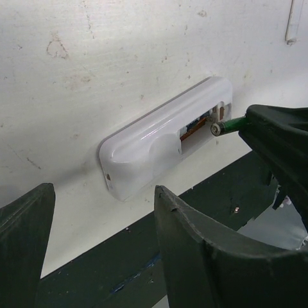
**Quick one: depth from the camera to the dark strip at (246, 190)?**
about 0.389 metres

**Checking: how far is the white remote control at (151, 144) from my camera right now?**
about 0.187 metres

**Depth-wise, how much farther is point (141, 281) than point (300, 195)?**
about 0.097 metres

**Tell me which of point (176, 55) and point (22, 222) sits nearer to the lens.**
point (22, 222)

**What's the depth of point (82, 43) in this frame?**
about 0.148 metres

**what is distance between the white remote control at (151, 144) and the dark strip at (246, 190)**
about 0.243 metres

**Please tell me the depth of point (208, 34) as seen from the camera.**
about 0.224 metres

